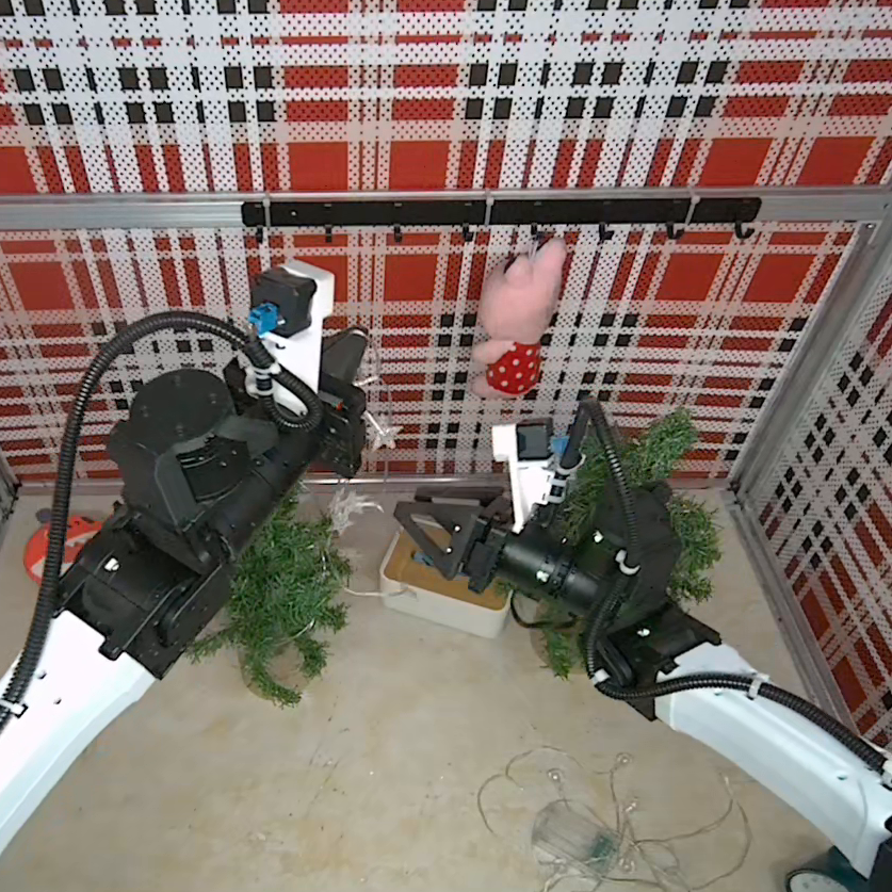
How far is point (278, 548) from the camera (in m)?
0.762
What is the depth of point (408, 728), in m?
0.967
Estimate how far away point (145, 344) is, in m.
1.090
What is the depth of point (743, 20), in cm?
78.5
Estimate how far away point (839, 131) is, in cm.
87.1
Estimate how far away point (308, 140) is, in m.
0.871
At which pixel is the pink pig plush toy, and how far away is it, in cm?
(520, 293), 92.9 cm
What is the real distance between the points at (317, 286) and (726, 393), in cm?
91.6
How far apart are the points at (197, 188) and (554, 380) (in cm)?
56.9
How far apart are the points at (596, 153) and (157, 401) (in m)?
0.707
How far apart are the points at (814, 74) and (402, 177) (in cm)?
44.1
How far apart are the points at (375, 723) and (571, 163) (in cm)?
69.7
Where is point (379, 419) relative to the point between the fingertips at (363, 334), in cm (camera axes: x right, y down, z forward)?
1.5, 5.2, 6.1
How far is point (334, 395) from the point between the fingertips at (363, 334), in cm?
9.7
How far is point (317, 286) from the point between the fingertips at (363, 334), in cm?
12.0
